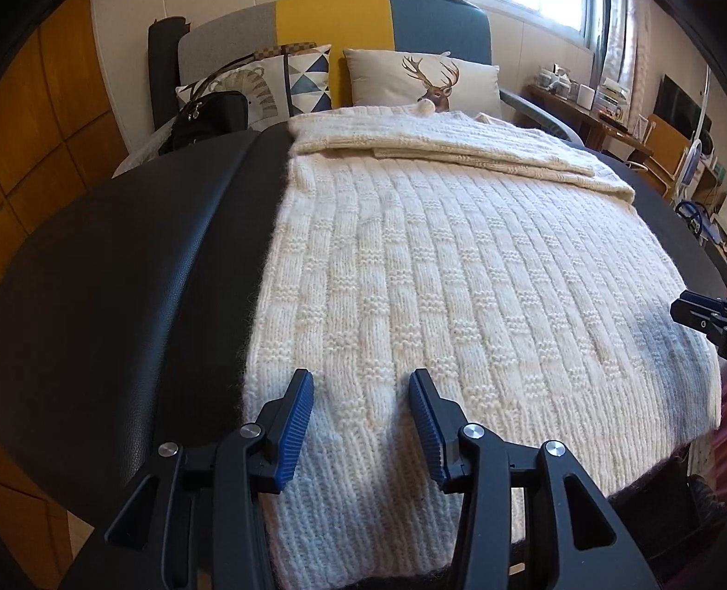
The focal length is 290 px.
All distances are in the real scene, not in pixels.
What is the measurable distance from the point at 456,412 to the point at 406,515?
0.04 m

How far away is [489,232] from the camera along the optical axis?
0.598 feet

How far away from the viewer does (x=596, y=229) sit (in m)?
0.20

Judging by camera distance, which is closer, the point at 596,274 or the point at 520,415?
the point at 520,415

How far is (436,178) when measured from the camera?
231 millimetres

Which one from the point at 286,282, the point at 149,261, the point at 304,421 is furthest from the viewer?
the point at 149,261

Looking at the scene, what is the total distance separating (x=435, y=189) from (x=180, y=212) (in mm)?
254

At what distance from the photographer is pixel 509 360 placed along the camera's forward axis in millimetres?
120

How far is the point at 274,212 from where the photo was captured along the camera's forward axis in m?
0.22

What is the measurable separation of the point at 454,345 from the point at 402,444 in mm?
53

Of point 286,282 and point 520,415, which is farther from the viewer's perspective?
point 286,282

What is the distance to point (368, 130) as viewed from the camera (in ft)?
0.85

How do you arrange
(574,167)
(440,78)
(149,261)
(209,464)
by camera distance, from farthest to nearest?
(440,78) > (574,167) > (149,261) > (209,464)

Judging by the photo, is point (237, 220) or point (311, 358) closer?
point (311, 358)

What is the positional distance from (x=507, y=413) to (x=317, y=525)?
0.294ft

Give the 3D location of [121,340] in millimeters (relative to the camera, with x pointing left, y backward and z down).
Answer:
(176, -149, 32)

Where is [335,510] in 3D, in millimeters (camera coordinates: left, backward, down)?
(10, -81, 78)

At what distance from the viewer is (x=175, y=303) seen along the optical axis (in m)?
0.17

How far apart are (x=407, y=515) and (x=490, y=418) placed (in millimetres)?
53

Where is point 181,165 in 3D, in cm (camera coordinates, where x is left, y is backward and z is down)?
(27.5, -33.3, -20.1)

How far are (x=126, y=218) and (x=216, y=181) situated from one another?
0.441ft

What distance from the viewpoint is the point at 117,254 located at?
0.695ft

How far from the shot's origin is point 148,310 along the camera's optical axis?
0.17 meters
